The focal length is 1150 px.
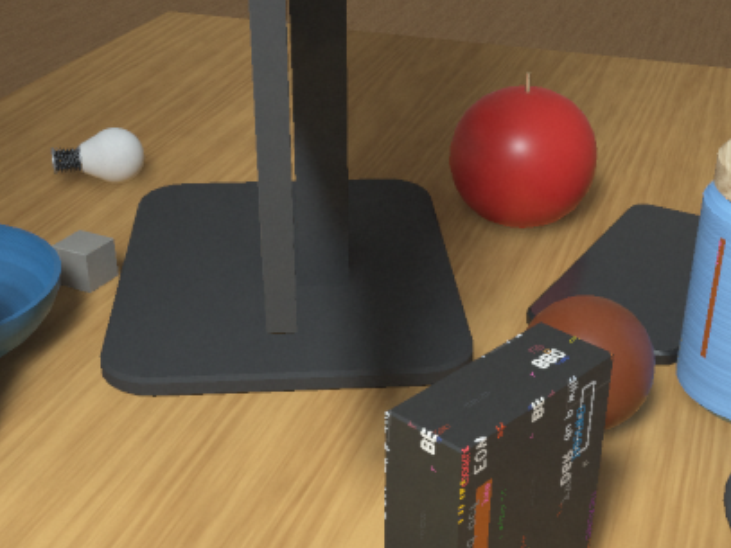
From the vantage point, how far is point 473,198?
636mm

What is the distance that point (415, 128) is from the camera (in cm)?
80.4

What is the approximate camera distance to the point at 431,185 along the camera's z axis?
0.713 m

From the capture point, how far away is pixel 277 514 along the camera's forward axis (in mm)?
431

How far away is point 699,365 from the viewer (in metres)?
0.482

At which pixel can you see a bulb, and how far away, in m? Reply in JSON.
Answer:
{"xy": [103, 157], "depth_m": 0.694}

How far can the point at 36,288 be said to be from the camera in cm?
55.7

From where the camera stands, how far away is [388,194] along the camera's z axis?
0.675 metres

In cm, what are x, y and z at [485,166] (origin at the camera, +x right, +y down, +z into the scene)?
(6.5, -5.8, 62.0)

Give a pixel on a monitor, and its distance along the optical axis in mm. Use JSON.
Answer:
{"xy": [212, 229], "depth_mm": 633}

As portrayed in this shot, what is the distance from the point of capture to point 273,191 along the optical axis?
0.283 m
